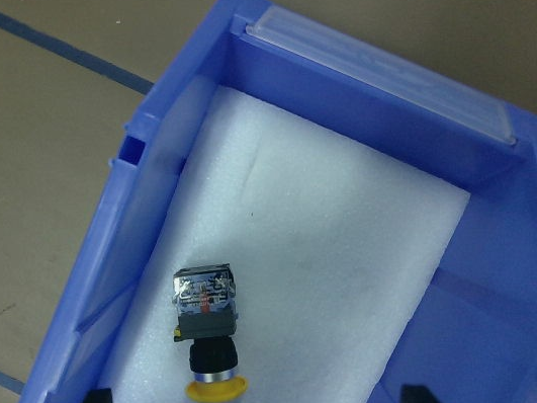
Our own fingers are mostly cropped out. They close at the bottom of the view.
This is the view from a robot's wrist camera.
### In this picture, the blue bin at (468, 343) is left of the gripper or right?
Right, I think.

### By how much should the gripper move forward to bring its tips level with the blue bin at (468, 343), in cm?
7.5 cm forward.

